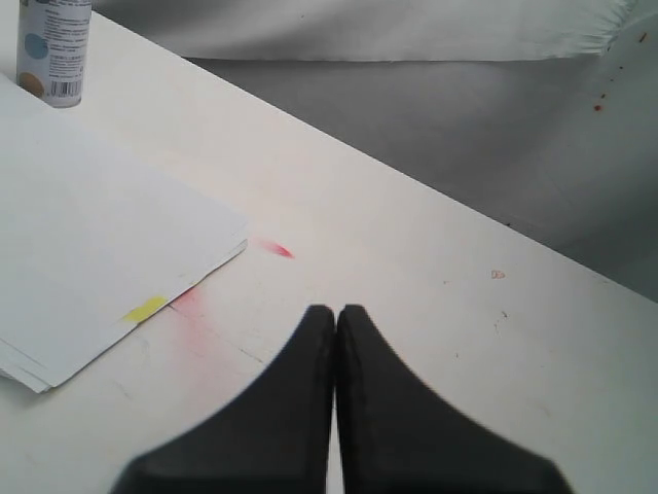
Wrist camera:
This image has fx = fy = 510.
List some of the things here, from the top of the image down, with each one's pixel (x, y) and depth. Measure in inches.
1. white paper sheet: [333, 30]; 34.9 in
2. spray can: [52, 34]; 18.7 in
3. white paper sheet: [95, 241]; 14.7 in

